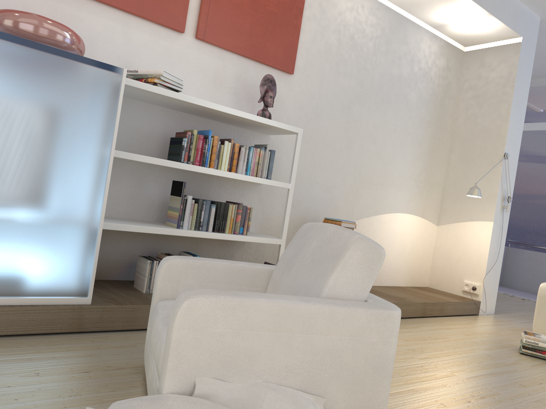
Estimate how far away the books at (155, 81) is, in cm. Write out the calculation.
Edge pixels: (127, 75), (181, 88)
True span ≈ 39.4 cm
Span in pixels = √((181 - 127)² + (88 - 75)²) = 56 px
Focal length ≈ 470 px
Depth = focal length · true span / span in pixels = 470 · 39.4 / 56 = 330.7 cm
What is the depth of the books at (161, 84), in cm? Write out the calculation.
Edge pixels: (136, 78), (181, 91)
True span ≈ 32.8 cm
Span in pixels = √((181 - 136)² + (91 - 78)²) = 47 px
Depth = focal length · true span / span in pixels = 470 · 32.8 / 47 = 328.0 cm
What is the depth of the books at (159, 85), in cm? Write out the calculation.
Edge pixels: (142, 81), (180, 90)
True span ≈ 27.8 cm
Span in pixels = √((180 - 142)² + (90 - 81)²) = 39 px
Depth = focal length · true span / span in pixels = 470 · 27.8 / 39 = 335.0 cm
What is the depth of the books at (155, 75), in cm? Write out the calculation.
Edge pixels: (127, 70), (182, 80)
True span ≈ 40.0 cm
Span in pixels = √((182 - 127)² + (80 - 70)²) = 56 px
Depth = focal length · true span / span in pixels = 470 · 40.0 / 56 = 335.7 cm
